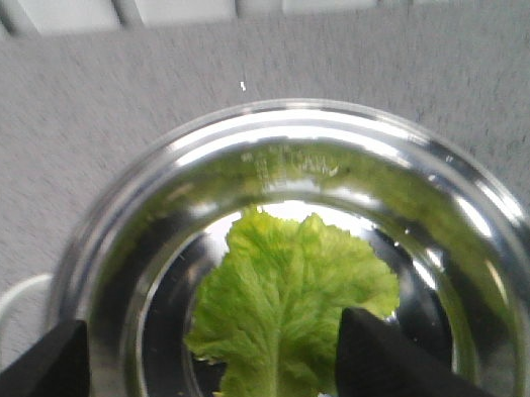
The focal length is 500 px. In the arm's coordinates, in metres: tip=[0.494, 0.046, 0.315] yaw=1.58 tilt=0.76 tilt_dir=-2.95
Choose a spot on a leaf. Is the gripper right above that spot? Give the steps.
Leaf: pixel (269, 307)
Going straight down, the gripper lands at: (255, 383)
Offset right in the picture ≈ 0.009 m
Offset up in the picture ≈ 0.041 m
Picture right, in the arm's axes = (cos(yaw), sin(yaw)) = (cos(1.58), sin(1.58)) = (-0.009, 1.000)
Picture up, in the arm's axes = (-sin(yaw), cos(yaw)) = (-1.000, -0.009)
Move = offset right · picture right + offset up · picture up = 0.009 · (-0.009, 1.000) + 0.041 · (-1.000, -0.009) = (-0.041, 0.009) m
Target = tip + move = (0.494, 0.046) + (-0.041, 0.009) = (0.453, 0.055) m
Distance to move = √((-0.041)² + 0.009²) = 0.042 m
Lined up (within 0.02 m)? 0.042 ≥ 0.02, so no
